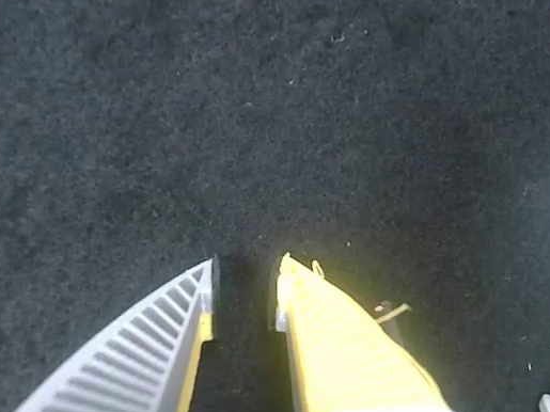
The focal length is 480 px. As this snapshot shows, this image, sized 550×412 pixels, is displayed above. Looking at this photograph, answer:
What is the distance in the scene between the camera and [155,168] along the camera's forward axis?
11.7 centimetres

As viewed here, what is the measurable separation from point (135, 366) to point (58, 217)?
46 mm

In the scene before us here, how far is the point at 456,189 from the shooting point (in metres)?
0.135

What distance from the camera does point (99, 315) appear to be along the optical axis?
11.7 cm

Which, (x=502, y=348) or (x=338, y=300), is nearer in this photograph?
(x=338, y=300)

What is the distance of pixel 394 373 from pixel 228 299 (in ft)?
0.164

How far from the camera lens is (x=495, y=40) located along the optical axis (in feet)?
0.440

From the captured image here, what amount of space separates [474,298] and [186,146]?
0.295 ft

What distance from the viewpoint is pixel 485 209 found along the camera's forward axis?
13.7 cm

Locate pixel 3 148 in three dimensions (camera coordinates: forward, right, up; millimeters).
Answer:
(110, -62, 13)

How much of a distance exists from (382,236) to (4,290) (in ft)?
0.311

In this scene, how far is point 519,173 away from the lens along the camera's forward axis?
0.139m

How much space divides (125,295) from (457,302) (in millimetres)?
90

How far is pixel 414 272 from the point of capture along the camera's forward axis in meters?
0.134

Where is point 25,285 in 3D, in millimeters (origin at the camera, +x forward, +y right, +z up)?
(113, -59, -19)

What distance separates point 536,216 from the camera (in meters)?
0.141

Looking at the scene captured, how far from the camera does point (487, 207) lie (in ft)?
0.451

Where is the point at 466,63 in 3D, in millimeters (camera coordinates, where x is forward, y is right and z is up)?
(133, 51, 38)

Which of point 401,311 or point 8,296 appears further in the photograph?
point 401,311

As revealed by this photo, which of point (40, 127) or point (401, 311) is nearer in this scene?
point (40, 127)

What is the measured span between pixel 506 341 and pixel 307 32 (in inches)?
4.04
